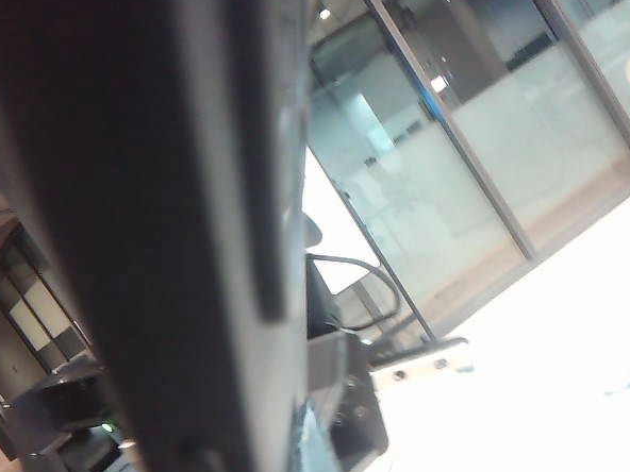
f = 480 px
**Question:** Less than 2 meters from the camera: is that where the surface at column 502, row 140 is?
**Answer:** Nope.

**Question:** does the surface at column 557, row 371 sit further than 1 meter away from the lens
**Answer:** Nope.

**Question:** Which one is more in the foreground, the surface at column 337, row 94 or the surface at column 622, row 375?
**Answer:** The nearer one is the surface at column 622, row 375.

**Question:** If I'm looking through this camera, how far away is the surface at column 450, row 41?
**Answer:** Its depth is about 3.71 meters.

